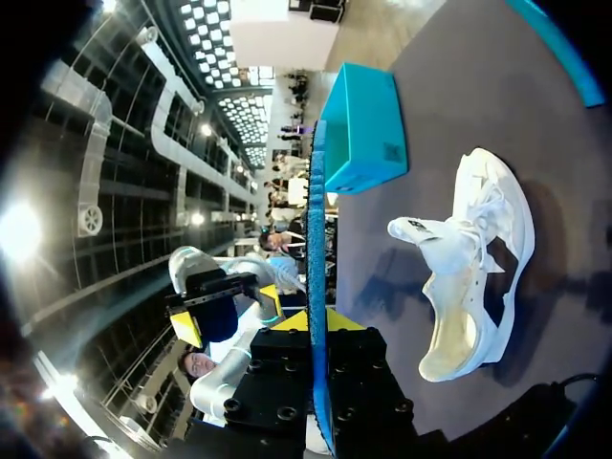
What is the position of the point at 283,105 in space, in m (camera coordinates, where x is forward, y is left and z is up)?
(6.035, 1.290, 4.617)

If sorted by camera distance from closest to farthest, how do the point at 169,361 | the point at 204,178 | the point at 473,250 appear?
the point at 473,250, the point at 169,361, the point at 204,178

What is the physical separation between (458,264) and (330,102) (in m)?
0.636

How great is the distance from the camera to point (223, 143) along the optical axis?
6.849 metres

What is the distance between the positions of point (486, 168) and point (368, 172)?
292mm

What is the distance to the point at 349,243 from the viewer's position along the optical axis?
2.674ft

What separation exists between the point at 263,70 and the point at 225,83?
1.570m

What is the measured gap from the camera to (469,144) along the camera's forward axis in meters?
0.227

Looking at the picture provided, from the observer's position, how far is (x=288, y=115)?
6205mm

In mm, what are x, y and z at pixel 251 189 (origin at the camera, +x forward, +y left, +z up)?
(7504, 2715, 1791)

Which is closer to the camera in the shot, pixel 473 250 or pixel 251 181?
pixel 473 250

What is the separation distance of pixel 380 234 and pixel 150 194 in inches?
229.60

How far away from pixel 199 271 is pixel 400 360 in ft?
1.596

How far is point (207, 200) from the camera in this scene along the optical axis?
6685 mm

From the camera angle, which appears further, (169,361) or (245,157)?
(245,157)

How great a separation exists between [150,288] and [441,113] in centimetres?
625.1

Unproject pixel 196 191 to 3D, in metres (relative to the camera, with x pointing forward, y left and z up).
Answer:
(6.084, 4.379, 1.542)

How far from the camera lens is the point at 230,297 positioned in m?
0.254

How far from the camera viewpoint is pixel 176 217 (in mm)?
5177

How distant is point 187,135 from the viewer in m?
5.059

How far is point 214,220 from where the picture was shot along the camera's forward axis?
693.3 cm

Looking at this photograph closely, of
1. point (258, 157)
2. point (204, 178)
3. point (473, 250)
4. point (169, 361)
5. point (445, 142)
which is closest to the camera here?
point (473, 250)

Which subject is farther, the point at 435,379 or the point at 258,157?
the point at 258,157
